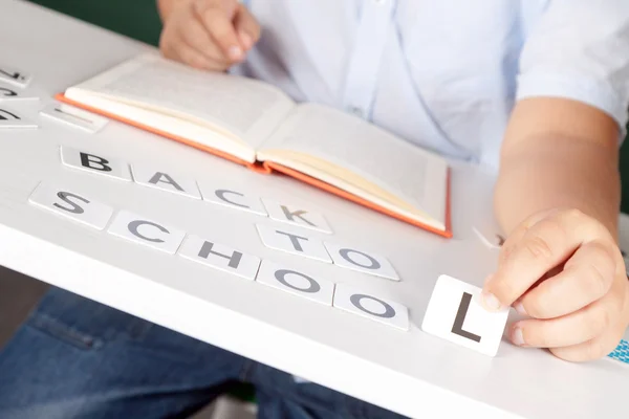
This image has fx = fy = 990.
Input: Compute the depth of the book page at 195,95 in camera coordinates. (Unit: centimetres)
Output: ~62.1 cm
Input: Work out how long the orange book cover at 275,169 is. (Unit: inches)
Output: ~9.8 in
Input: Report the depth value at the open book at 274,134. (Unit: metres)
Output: ~0.615 m
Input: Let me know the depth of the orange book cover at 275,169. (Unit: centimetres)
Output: ~59.1 cm
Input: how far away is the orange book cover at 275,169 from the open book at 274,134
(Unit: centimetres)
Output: ~3.3 cm
